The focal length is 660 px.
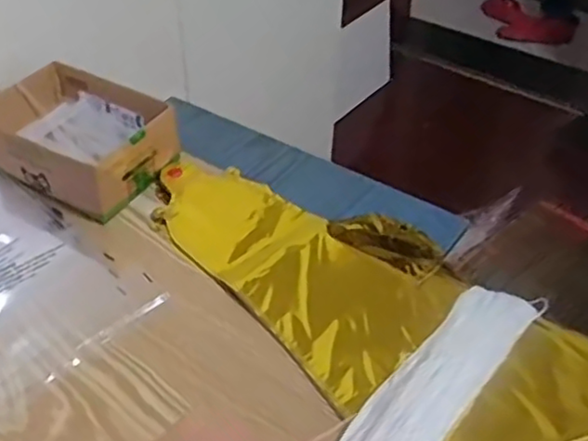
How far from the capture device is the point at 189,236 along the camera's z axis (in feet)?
2.049

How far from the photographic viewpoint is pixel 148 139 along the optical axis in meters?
0.647

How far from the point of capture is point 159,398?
495 millimetres

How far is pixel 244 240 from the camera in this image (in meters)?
0.624

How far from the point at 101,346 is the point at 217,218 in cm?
17.6

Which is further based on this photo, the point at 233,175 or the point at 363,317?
the point at 233,175

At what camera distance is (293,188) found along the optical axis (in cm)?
79.2

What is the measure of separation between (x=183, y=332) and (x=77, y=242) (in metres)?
0.150

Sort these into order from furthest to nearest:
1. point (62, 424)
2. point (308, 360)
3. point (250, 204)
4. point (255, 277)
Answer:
point (250, 204) → point (255, 277) → point (308, 360) → point (62, 424)

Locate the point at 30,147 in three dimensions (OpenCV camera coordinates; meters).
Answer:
(-0.256, -0.071, 0.613)

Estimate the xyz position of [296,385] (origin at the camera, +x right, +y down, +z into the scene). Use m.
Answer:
(0.000, 0.126, 0.511)

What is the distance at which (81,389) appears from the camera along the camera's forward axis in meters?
0.496

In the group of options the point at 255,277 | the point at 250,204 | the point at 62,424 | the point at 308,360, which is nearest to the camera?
the point at 62,424

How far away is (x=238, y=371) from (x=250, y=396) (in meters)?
0.024

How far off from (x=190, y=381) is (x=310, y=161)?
344mm

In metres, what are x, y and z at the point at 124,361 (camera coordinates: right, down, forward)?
(-0.136, 0.113, 0.518)

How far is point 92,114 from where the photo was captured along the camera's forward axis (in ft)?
2.358

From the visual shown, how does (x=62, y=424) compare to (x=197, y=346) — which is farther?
(x=197, y=346)

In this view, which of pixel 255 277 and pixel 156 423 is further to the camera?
pixel 255 277

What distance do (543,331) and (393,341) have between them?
121mm

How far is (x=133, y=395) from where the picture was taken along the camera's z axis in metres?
0.496

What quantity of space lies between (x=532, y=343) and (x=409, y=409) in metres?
0.131

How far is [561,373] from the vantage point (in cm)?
53.4
